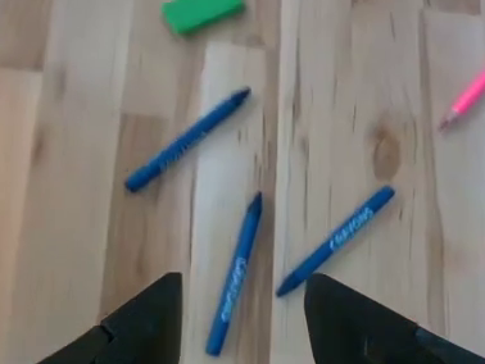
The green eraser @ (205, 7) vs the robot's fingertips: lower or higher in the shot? In the shot, the green eraser @ (205, 7) appears higher than the robot's fingertips.
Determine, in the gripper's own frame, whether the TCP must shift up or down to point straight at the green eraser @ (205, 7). It's up in the gripper's frame.
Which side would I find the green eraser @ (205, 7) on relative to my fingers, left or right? Left!
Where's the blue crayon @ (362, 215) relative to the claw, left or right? Right.
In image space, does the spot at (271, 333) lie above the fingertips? No.
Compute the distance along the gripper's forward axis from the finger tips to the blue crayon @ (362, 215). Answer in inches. 5 inches in the pointing direction.
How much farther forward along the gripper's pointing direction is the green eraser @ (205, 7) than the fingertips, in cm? Approx. 17 centimetres.
